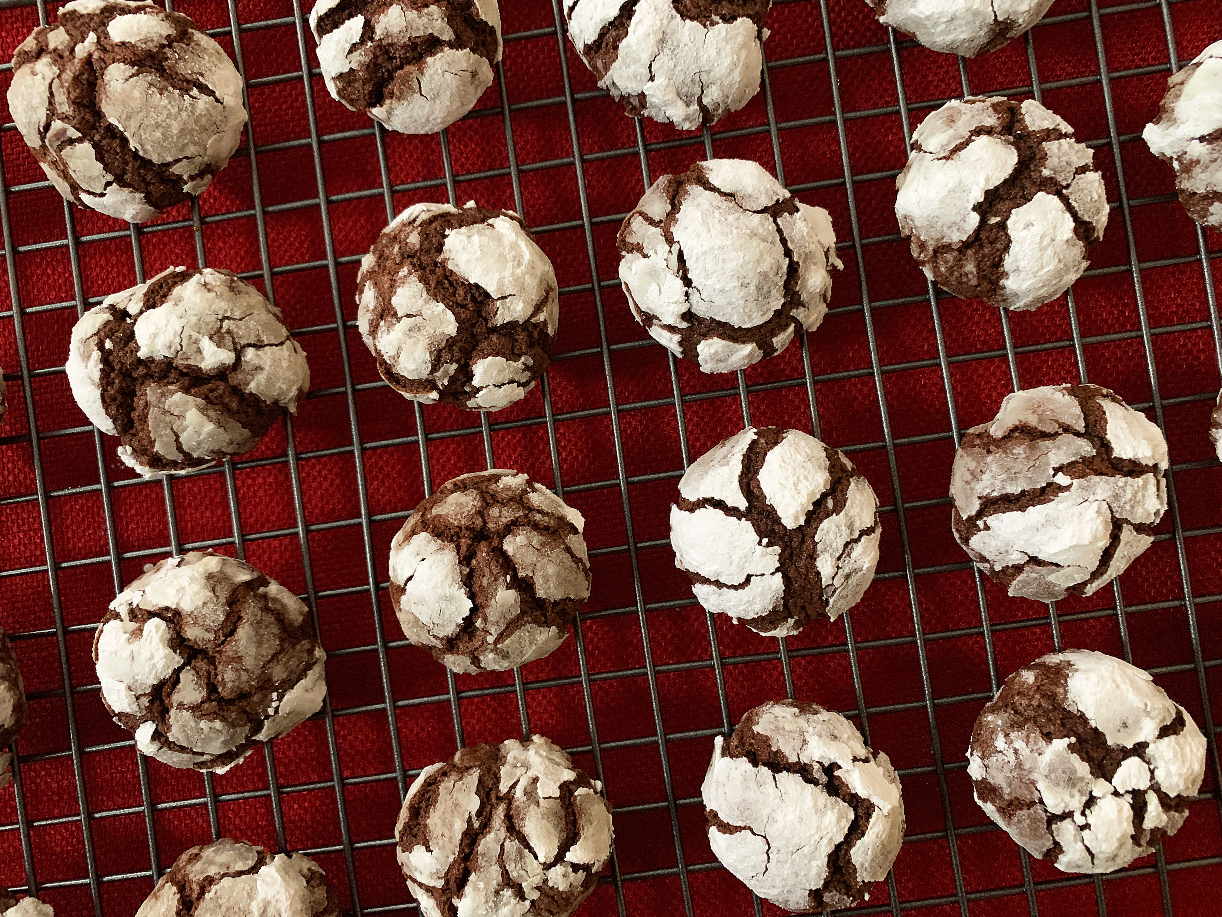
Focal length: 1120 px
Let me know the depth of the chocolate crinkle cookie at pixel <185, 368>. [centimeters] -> Approx. 22.0 cm.
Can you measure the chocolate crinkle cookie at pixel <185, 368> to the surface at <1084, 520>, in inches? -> Approx. 6.9 in.
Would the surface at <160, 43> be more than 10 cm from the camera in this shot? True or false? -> True.
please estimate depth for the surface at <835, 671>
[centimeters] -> Approx. 26.4 cm.
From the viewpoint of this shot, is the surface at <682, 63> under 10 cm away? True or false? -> False.
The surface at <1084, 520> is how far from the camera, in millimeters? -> Approx. 211 mm.
